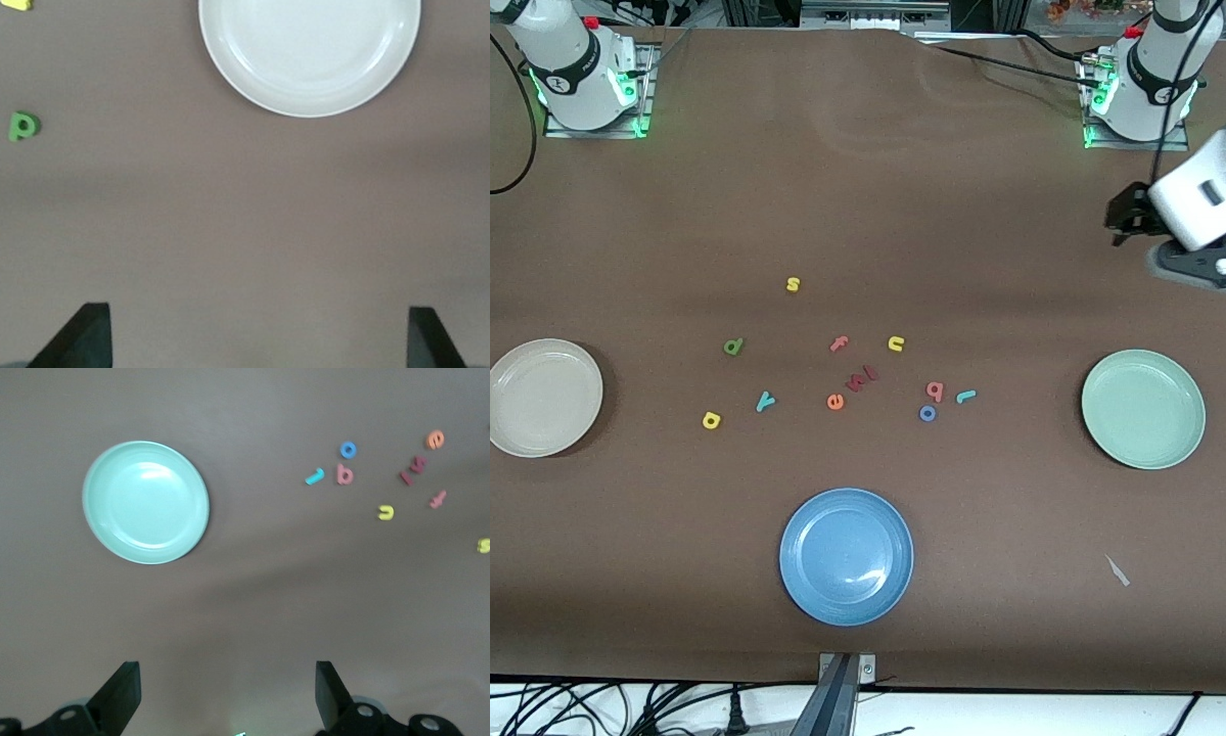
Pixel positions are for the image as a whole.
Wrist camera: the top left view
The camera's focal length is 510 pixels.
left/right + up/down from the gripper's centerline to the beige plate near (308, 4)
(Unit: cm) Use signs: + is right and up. (2.5, 14.2)
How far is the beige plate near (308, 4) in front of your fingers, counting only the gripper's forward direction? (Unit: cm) 32.5
